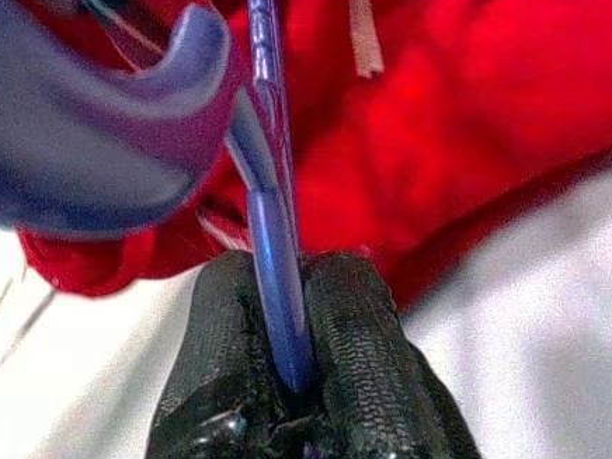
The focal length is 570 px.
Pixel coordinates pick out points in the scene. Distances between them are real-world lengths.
distance from the point at (305,316) to the point at (393,331) is roughly 11 mm
From the lens, the point at (480,287) is about 268 mm away.
The point at (393,331) is at a depth of 70 mm.
Seen from the camera, the point at (556,434) lies further off than the point at (305,316) by about 140 mm.
The point at (258,346) appears at a camera distance of 68 mm.
In this image, the depth of the point at (317,452) is roughly 63 mm.
